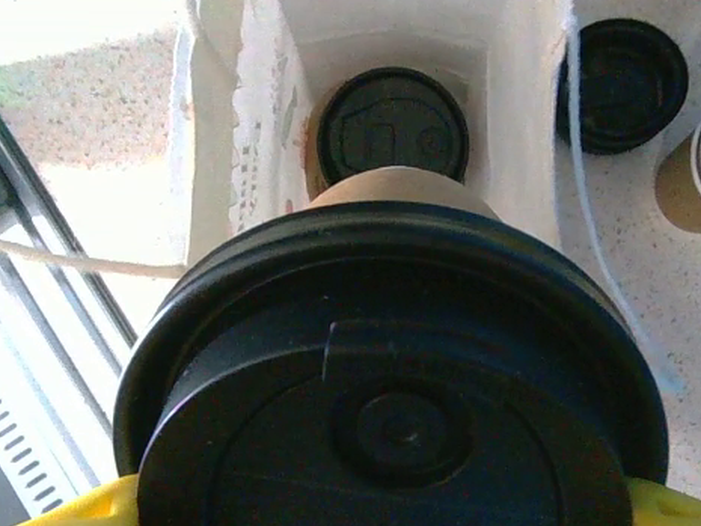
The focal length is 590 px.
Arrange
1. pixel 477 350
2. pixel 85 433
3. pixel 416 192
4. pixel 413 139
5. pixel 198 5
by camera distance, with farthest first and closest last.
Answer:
pixel 85 433, pixel 413 139, pixel 198 5, pixel 416 192, pixel 477 350

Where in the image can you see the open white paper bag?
(520, 20)

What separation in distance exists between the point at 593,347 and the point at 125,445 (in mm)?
74

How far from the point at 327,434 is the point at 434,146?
0.283m

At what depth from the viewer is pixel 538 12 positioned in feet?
0.700

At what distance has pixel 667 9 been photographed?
0.445 m

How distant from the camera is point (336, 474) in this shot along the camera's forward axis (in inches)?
3.11

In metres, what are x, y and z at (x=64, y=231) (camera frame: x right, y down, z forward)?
(-0.218, -0.024, 0.462)

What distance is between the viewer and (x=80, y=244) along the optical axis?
46.0 cm

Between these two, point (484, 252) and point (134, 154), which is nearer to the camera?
point (484, 252)

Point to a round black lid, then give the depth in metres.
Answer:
(395,443), 0.077 metres

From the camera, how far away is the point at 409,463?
7.8 cm

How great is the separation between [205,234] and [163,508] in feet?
0.422

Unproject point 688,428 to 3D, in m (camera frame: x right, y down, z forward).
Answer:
(0.246, 0.121, 0.409)

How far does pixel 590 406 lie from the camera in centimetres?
7.6

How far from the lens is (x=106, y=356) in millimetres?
448

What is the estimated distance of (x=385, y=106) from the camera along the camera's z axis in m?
0.342

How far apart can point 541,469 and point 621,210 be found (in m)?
0.402

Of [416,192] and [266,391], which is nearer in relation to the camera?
[266,391]
